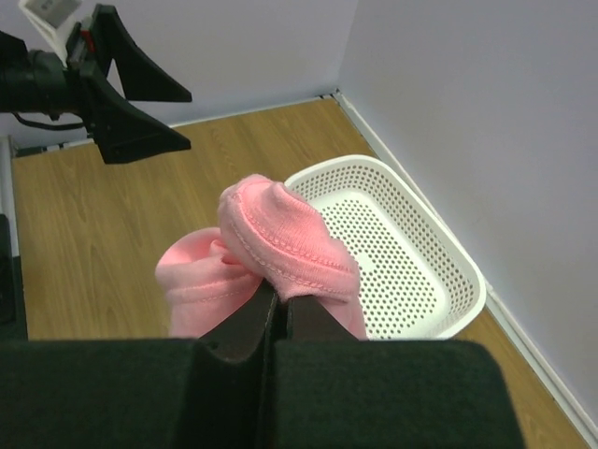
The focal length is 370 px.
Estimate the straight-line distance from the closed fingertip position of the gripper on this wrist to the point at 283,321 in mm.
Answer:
58

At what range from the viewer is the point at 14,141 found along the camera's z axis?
2.335ft

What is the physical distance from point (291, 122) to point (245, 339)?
31.83 inches

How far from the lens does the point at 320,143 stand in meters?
0.821

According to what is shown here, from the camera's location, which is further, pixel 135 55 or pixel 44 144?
pixel 44 144

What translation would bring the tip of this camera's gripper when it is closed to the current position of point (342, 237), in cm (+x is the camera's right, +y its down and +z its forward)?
(8.4, -0.1, 55.1)

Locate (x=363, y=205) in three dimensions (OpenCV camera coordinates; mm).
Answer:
(128, -45, 751)

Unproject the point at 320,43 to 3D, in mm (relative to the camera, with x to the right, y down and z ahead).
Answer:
(43, -419, 838)

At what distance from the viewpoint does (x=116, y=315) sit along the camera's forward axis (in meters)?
0.557

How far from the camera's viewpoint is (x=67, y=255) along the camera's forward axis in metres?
0.596

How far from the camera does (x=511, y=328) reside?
0.652 metres

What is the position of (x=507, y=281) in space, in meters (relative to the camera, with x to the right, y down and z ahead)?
(0.367, 0.095, 0.651)

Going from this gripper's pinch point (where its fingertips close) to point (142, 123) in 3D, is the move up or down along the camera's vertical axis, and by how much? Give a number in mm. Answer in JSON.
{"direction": "up", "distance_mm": 118}

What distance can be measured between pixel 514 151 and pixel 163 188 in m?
0.607

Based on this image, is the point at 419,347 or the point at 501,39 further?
the point at 501,39

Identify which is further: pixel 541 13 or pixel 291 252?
pixel 541 13

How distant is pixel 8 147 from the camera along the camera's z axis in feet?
2.251

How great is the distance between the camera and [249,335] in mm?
82

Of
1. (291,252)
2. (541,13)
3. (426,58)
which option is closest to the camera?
(291,252)

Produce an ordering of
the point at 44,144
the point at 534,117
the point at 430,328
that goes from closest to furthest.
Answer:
1. the point at 534,117
2. the point at 430,328
3. the point at 44,144

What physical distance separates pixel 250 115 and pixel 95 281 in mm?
472

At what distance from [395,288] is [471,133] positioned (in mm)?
300

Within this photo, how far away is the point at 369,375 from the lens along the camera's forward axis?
32mm

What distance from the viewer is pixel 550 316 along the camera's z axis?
59.3 cm

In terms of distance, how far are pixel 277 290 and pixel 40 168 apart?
0.748m

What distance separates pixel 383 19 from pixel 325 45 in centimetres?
15.2

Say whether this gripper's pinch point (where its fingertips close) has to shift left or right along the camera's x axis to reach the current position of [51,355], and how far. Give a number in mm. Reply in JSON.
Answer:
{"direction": "left", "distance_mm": 18}
